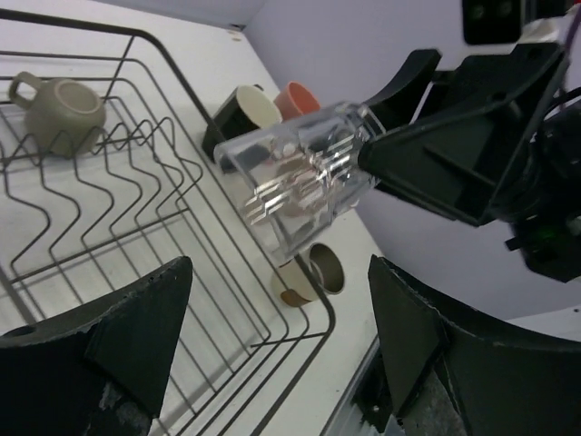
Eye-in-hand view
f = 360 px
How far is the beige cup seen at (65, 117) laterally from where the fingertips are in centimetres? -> left by 21.0 cm
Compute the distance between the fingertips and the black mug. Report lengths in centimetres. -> roughly 39.1 cm
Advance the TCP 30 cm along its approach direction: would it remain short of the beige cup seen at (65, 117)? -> no
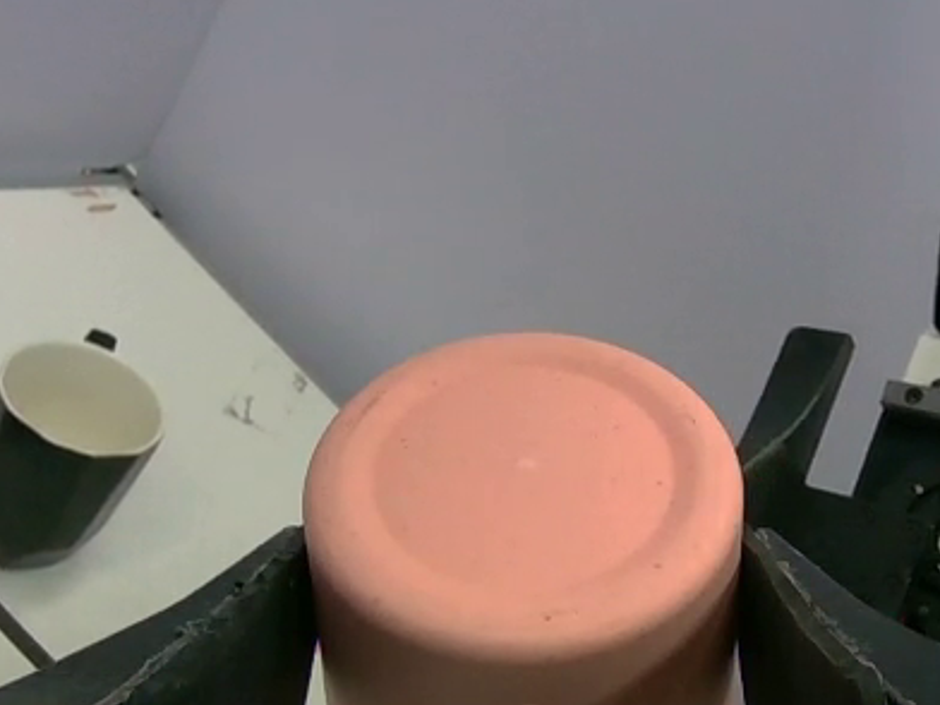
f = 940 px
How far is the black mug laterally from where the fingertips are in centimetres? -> left by 25.2 cm
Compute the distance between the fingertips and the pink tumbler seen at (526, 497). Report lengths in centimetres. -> roughly 2.9 cm
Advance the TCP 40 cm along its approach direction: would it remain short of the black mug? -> no
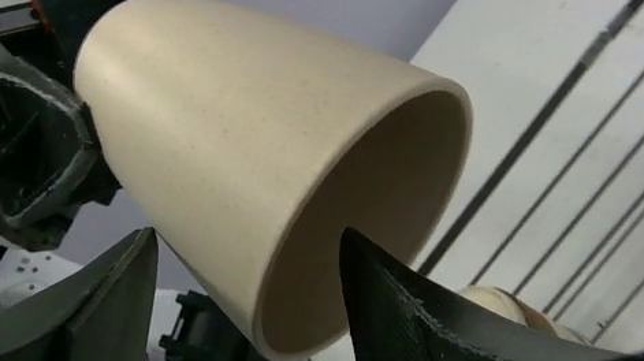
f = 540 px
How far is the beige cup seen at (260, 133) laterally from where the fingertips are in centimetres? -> right by 0.3 cm
